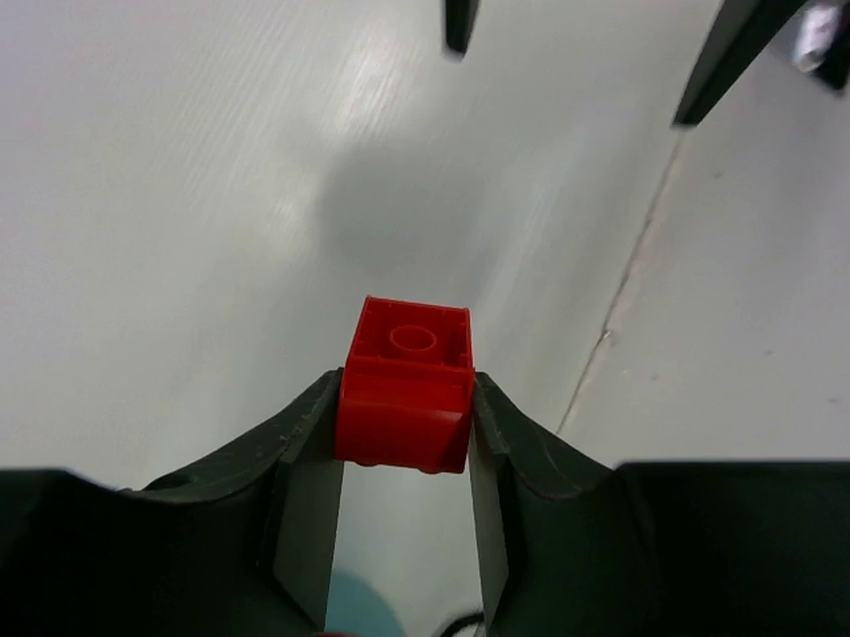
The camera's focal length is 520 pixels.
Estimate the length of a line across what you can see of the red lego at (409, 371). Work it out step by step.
Actual span ≈ 4.7 cm
Opposite edges: (398, 465), (418, 304)
Span in pixels = √((418 − 398)² + (465 − 304)²) = 162 px
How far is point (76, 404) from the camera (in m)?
0.328
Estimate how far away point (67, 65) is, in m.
0.324
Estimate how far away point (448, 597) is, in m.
0.386
